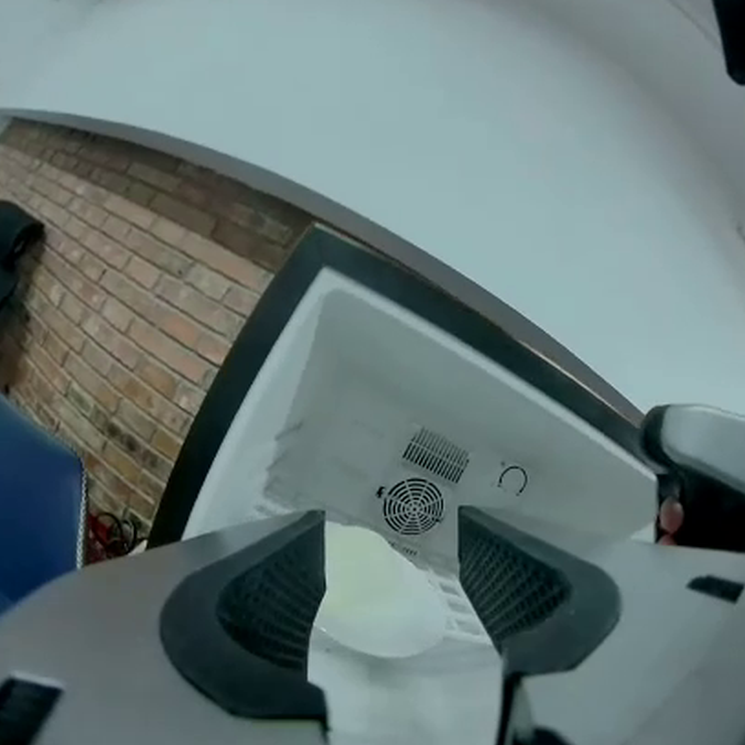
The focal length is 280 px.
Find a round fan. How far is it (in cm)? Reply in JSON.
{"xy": [412, 507], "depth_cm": 34.1}
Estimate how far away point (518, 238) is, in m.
0.480
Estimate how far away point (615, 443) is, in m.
0.165
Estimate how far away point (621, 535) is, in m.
0.239
